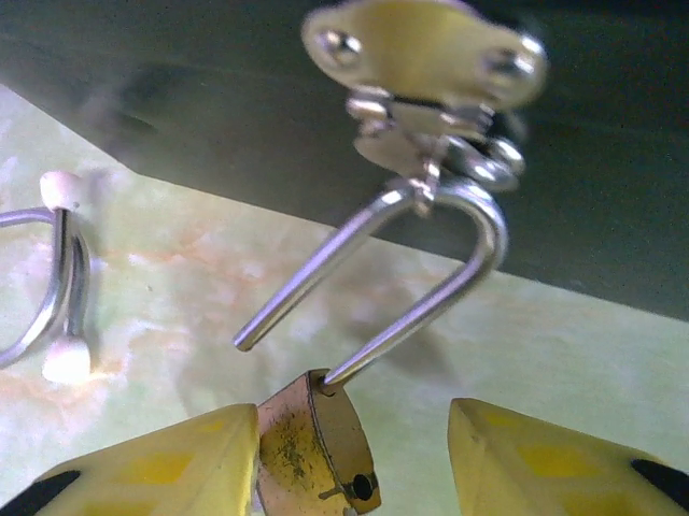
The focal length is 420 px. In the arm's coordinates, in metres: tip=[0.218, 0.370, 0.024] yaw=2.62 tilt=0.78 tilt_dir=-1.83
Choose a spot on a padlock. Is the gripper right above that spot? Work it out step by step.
Padlock: pixel (312, 457)
Where the gripper would land: (355, 422)
Gap right in the picture ≈ -0.006 m
Gap up in the picture ≈ -0.006 m
Picture right, in the arm's axes = (cos(yaw), sin(yaw)) = (cos(2.62), sin(2.62)) = (-0.867, 0.498)
Picture up, in the arm's axes = (-sin(yaw), cos(yaw)) = (-0.498, -0.867)
Move = gap right × picture right + gap up × picture up = -0.006 × (-0.867, 0.498) + (-0.006) × (-0.498, -0.867) = (0.008, 0.002) m
Target = tip + move = (0.218, 0.370) + (0.008, 0.002) = (0.226, 0.372) m
Length of the move = √(0.008² + 0.002²) = 0.008 m
Lined up (within 0.02 m)? 0.008 < 0.02, so yes
